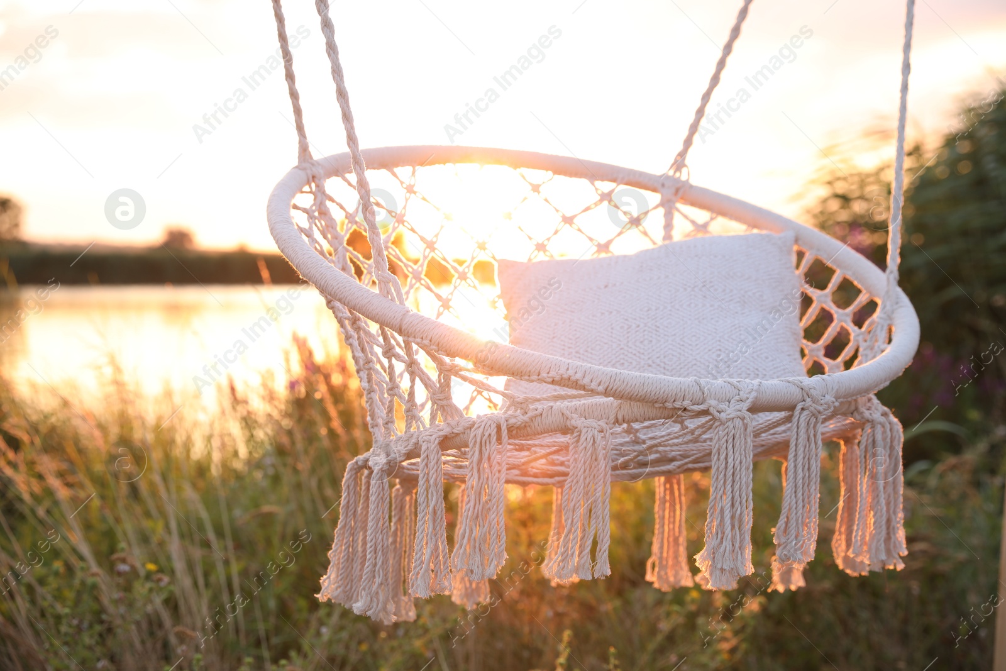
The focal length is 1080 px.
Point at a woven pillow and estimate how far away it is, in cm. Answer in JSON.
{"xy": [662, 308], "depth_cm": 144.0}
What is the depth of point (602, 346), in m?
1.423
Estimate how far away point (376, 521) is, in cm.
123.3
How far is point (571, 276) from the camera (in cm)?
151.8
